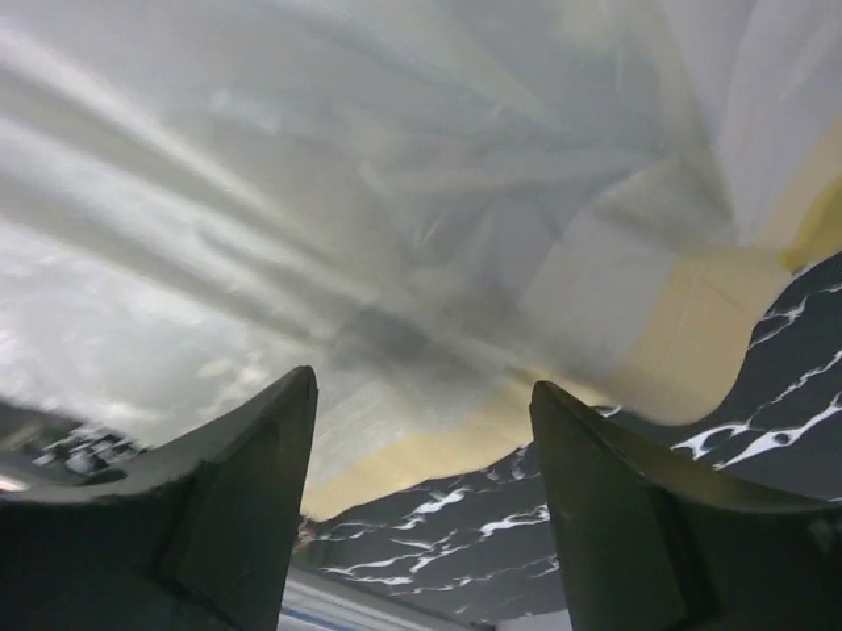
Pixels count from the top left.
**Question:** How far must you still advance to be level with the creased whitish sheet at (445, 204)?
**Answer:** 1.2 cm

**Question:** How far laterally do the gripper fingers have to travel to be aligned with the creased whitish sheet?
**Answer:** 0.6 cm right

